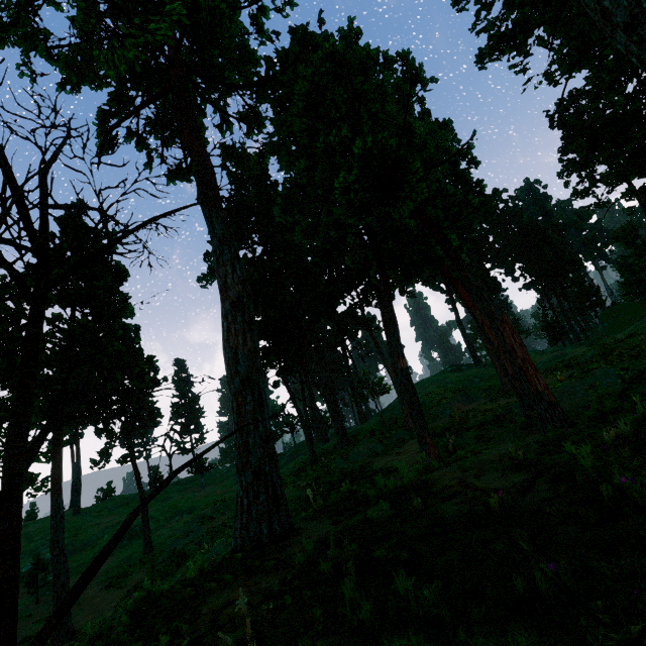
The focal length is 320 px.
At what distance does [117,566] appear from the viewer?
2958cm

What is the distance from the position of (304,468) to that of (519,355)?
2631 centimetres

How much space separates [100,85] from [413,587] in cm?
2767

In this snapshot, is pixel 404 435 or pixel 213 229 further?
pixel 404 435

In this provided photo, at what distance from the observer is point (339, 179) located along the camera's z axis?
10.0 metres

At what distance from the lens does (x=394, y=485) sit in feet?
22.0

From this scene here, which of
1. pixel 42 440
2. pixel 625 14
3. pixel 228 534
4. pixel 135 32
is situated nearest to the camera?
pixel 42 440

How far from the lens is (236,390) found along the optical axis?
924 cm

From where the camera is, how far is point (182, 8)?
12.1 meters

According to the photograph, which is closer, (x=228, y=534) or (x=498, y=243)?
(x=228, y=534)

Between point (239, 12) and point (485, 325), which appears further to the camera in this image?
point (239, 12)

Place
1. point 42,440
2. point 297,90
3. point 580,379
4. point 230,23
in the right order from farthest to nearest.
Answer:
point 580,379, point 230,23, point 297,90, point 42,440

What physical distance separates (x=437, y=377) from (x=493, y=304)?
40.5 metres

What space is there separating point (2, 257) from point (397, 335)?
1396 centimetres

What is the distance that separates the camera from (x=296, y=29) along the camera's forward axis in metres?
18.0

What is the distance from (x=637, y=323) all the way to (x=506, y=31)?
2828cm

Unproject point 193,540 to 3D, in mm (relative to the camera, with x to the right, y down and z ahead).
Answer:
(-10139, 17004, 25250)

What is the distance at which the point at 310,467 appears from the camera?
99.9ft

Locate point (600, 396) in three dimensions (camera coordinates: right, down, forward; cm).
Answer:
(956, 253, 1115)

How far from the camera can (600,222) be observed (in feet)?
243

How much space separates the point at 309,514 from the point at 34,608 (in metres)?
31.6

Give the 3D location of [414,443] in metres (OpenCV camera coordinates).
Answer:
(5.43, 7.17, 19.20)

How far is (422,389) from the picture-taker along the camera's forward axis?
4744 cm
